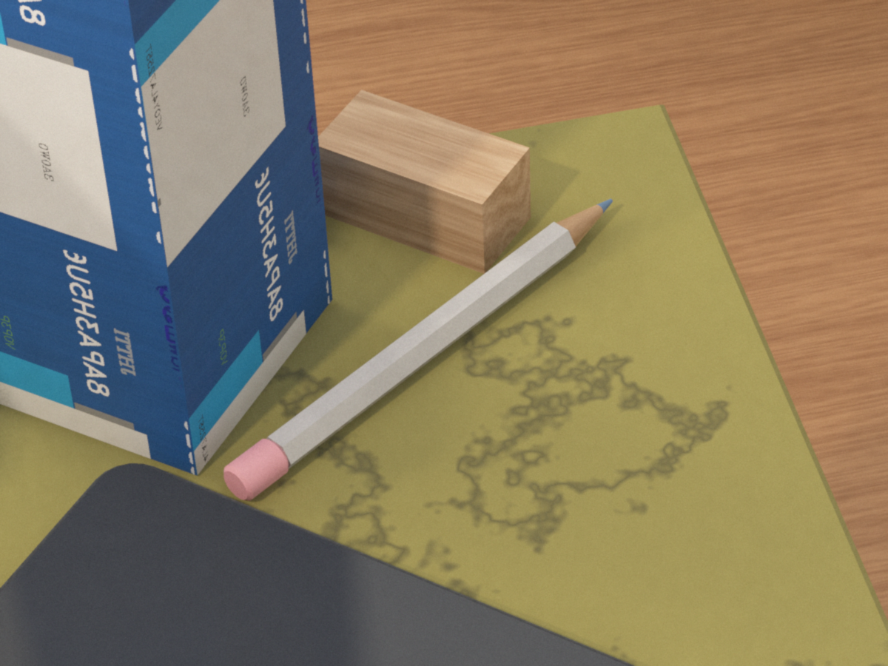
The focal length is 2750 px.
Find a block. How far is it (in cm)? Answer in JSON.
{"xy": [425, 180], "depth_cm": 74.9}
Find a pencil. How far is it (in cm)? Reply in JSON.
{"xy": [405, 356], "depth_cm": 72.4}
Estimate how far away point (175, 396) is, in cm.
68.9
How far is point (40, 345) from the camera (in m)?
0.70
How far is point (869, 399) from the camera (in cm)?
155.5
